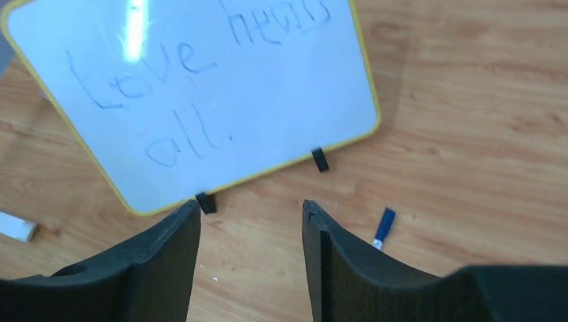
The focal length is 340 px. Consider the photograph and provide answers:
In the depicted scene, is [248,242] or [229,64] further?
[248,242]

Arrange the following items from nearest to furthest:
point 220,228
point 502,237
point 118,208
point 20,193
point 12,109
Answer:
point 502,237 → point 220,228 → point 118,208 → point 20,193 → point 12,109

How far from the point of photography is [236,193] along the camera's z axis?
463mm

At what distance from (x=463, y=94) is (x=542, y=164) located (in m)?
0.12

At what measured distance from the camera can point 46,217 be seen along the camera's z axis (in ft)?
1.69

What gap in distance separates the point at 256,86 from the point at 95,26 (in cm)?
17.7

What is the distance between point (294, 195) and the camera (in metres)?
0.45

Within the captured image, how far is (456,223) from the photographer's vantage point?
0.39 meters

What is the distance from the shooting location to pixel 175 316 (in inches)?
4.12

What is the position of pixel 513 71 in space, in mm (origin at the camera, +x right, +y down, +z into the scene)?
(292, -113, 448)

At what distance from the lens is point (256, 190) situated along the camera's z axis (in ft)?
1.50

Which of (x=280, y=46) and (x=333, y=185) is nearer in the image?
(x=280, y=46)

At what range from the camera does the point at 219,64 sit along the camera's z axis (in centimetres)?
36.8

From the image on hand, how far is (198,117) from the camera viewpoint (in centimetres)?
39.2

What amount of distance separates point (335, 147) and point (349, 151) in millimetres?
32

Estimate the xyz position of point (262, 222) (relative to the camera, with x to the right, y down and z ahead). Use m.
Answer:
(-0.028, 0.079, 0.440)

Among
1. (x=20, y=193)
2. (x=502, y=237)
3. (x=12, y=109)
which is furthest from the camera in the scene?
(x=12, y=109)

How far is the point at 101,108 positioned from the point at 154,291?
1.161 feet

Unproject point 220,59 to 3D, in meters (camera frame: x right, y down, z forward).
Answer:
(-0.069, -0.109, 0.366)

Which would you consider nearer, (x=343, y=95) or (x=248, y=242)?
(x=343, y=95)

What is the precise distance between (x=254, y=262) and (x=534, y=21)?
485mm

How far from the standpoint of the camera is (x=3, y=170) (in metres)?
0.57

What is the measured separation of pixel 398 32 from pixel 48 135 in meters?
0.61
